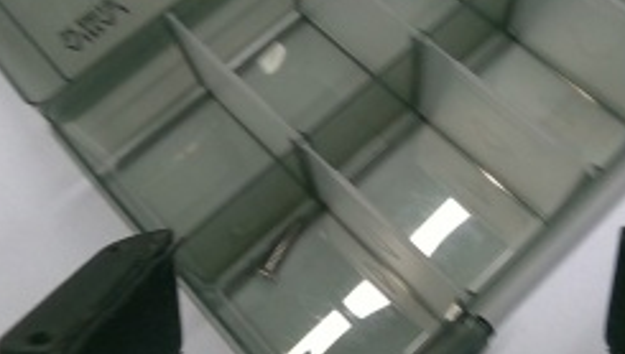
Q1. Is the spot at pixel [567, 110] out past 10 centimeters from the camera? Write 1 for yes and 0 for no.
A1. 1

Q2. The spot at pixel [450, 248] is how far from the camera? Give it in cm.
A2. Along the camera's viewing axis, the spot at pixel [450, 248] is 20.1 centimeters out.

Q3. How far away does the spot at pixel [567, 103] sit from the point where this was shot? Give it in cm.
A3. The spot at pixel [567, 103] sits 20.6 centimeters from the camera.

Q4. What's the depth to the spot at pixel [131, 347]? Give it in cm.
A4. Along the camera's viewing axis, the spot at pixel [131, 347] is 8.0 centimeters out.

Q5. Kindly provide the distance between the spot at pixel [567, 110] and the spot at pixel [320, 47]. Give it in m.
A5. The segment joining the spot at pixel [567, 110] and the spot at pixel [320, 47] has a length of 0.112 meters.

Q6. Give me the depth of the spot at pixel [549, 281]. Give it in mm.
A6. The distance from the camera to the spot at pixel [549, 281] is 185 millimeters.

